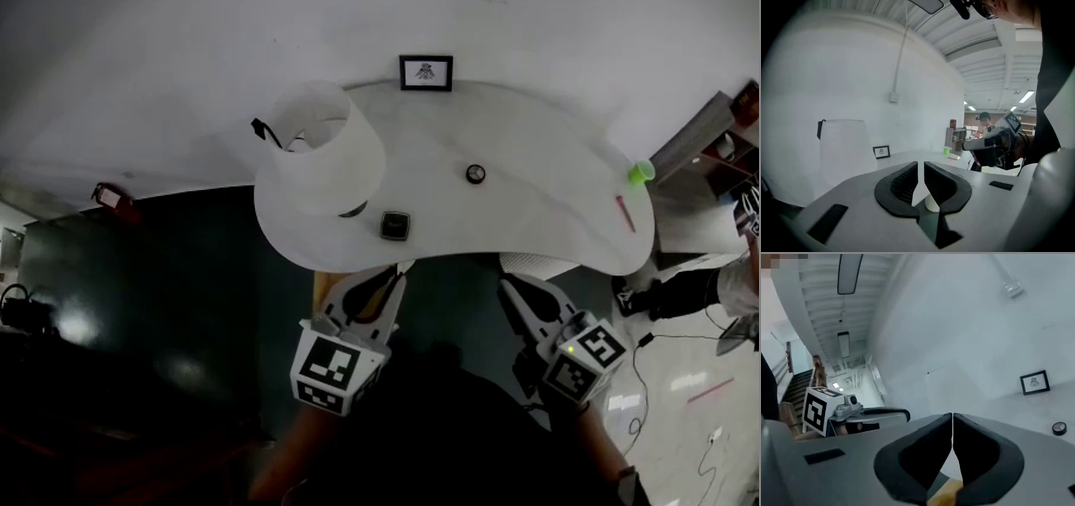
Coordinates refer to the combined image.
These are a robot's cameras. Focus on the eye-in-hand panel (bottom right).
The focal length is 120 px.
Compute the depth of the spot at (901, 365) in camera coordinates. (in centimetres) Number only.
183.2
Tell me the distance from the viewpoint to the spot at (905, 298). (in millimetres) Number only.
1192
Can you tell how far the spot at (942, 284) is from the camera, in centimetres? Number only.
74.4
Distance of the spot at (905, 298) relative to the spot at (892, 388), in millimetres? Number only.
1805
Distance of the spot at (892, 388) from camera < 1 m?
No.
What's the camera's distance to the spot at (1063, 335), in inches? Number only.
11.0
